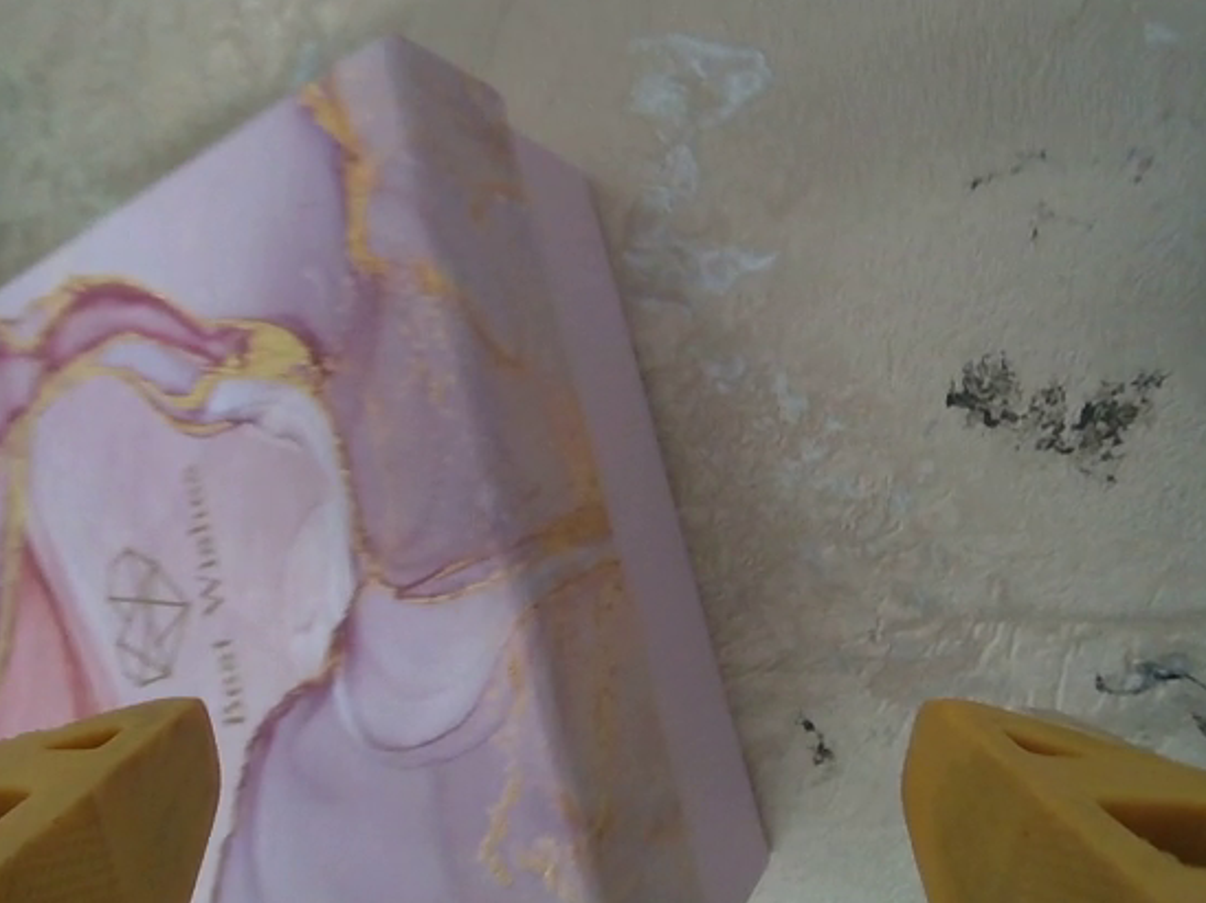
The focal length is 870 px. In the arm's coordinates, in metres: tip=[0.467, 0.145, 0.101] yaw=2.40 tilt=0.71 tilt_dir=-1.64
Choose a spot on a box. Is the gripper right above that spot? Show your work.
Box: pixel (293, 453)
Spot straight below the gripper: (770, 625)
Error right in the picture ≈ -0.056 m
Error up in the picture ≈ 0.033 m
Picture right, in the arm's axes = (cos(yaw), sin(yaw)) = (cos(2.40), sin(2.40)) = (-0.737, 0.675)
Picture up, in the arm's axes = (-sin(yaw), cos(yaw)) = (-0.675, -0.737)
Move = error right × picture right + error up × picture up = -0.056 × (-0.737, 0.675) + 0.033 × (-0.675, -0.737) = (0.019, -0.062) m
New position = tip + move = (0.467, 0.145) + (0.019, -0.062) = (0.486, 0.083) m
Length of the move = √(0.019² + (-0.062)²) = 0.065 m
Lined up (within 0.02 m)? 0.065 ≥ 0.02, so no
